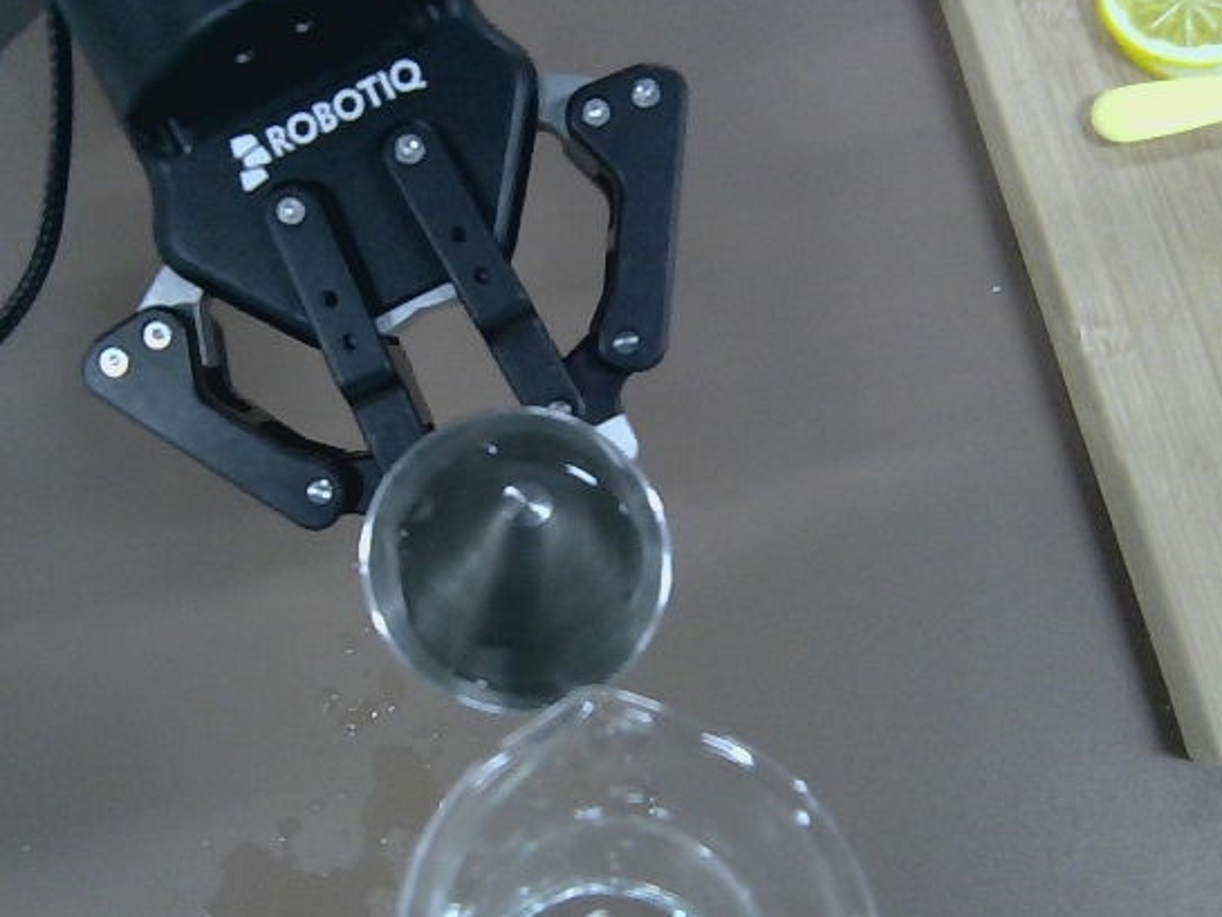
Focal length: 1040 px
Is the breadth of the jigger smaller than 2 centimeters? Return a boolean.
=> false
Compute the depth of the jigger in camera coordinates.
=> 17.4 centimeters
